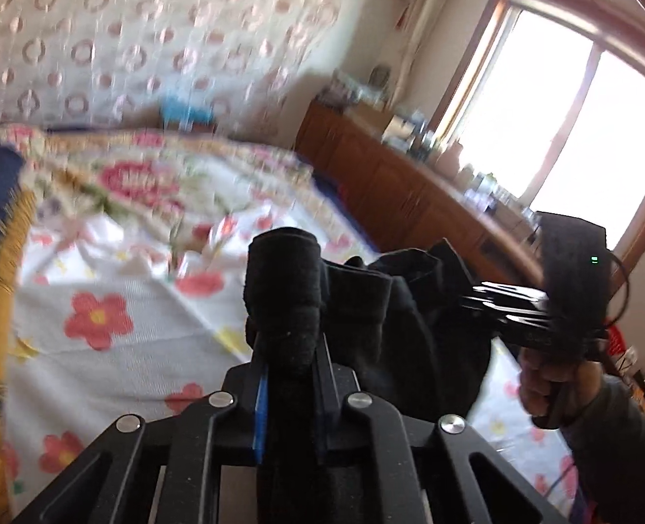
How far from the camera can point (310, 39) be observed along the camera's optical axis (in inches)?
63.16

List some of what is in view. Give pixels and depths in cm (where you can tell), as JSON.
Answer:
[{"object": "white floral sheet", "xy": [141, 332], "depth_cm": 18.6}, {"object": "flowered quilt", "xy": [141, 178], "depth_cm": 76.1}, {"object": "wooden cabinet", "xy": [397, 183], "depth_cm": 154.9}, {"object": "small black garment", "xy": [397, 311]}, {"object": "window", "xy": [570, 111]}]

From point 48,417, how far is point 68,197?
70.7 cm

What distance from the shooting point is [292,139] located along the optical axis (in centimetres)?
211.4

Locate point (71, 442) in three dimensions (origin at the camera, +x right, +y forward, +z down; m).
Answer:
(-0.139, 0.105, 0.103)

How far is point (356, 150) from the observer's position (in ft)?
5.688

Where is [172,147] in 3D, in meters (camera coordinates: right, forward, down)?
(-0.549, 0.985, -0.437)

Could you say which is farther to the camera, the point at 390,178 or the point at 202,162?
the point at 390,178

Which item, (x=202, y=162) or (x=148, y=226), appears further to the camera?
(x=202, y=162)

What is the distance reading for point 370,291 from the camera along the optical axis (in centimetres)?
14.2

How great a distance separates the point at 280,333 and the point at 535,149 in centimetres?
190.8

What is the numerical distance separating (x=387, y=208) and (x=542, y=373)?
147.1 cm

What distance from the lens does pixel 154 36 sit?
1.133m

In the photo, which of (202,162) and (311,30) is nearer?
(202,162)

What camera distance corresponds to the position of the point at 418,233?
4.866ft

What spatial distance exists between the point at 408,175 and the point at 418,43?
1073 millimetres

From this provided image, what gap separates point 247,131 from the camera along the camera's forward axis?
185.8 centimetres

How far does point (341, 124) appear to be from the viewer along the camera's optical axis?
1798 mm
